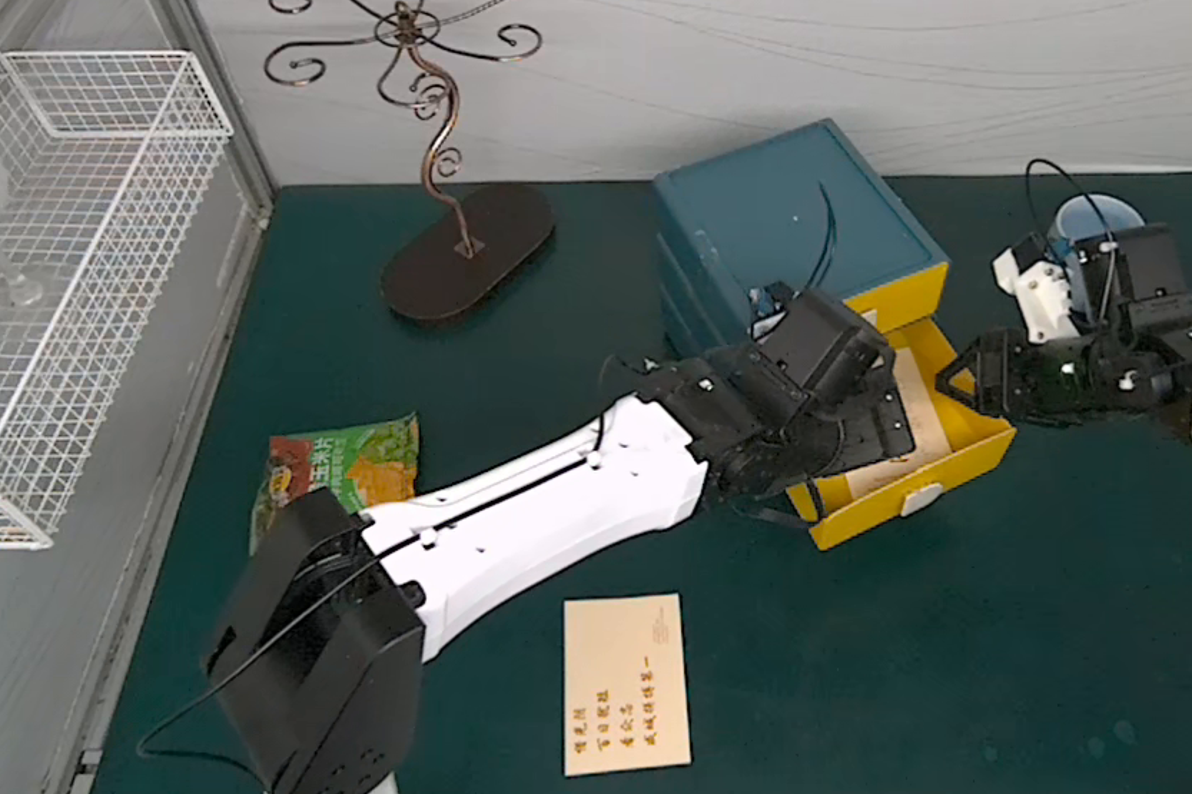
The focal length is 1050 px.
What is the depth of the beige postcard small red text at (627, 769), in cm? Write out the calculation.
Edges: (565, 777), (689, 761)
True span ≈ 9.8 cm
Apparent span = √((689 − 565)² + (777 − 761)²) = 125 px
Distance from the camera = focal length × true span / apparent span = 1050 × 9.8 / 125 = 82.3 cm
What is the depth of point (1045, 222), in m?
1.111
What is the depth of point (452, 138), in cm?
102.9
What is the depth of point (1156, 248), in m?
0.699
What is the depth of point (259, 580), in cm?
47.9
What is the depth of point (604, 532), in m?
0.543
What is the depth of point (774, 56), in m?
1.152
